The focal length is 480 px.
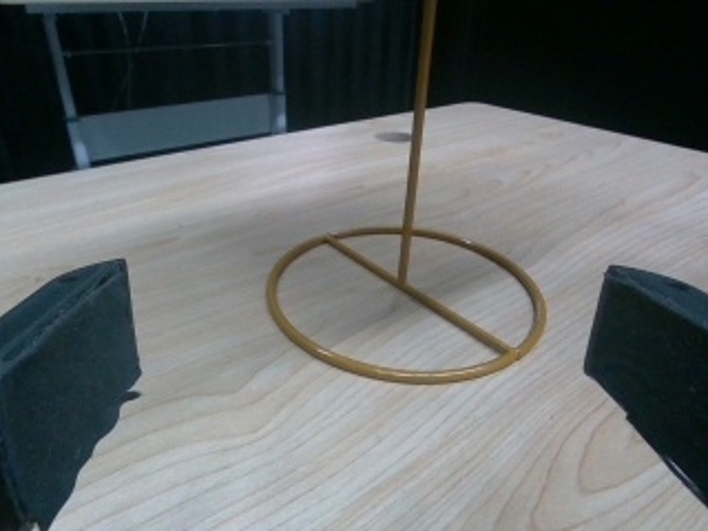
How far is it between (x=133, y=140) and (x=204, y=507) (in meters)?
1.79

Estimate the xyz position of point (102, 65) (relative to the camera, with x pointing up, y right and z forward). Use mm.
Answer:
(689, -864, 1583)

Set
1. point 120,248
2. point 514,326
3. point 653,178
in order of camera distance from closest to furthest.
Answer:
point 514,326 → point 120,248 → point 653,178

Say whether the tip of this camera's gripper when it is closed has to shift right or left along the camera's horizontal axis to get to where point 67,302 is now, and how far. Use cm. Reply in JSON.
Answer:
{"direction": "left", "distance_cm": 4.5}

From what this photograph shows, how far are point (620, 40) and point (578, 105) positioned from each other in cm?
19.3

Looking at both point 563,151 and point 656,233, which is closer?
point 656,233

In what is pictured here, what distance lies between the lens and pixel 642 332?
82 millimetres

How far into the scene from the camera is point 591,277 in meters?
0.32

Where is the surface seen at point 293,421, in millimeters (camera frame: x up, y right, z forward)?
(-66, -26, 202)

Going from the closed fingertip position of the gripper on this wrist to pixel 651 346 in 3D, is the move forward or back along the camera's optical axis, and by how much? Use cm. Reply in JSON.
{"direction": "back", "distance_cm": 3.3}

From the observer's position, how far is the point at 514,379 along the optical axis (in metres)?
0.23

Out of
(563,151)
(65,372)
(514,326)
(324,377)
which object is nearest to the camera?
(65,372)

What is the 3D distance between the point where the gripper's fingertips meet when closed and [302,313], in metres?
0.16

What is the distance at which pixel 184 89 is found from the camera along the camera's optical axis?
179.0cm

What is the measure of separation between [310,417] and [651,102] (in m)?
1.45

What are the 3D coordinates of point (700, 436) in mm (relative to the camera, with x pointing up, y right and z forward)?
(-24, 49, 72)

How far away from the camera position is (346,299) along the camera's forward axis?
0.927ft

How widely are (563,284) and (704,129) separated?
120.4cm

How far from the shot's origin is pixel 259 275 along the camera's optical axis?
30.3 cm

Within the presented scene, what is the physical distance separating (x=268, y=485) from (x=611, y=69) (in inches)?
60.89

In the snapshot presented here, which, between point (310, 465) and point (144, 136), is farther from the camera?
point (144, 136)

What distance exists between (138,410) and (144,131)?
1743 mm

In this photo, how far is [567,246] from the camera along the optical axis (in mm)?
354

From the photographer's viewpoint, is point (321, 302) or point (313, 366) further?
point (321, 302)

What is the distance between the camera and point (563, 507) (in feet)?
0.57

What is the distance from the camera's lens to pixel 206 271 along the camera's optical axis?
0.30 metres

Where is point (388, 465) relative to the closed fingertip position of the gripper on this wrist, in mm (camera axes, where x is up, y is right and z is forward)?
(-70, 12, 72)
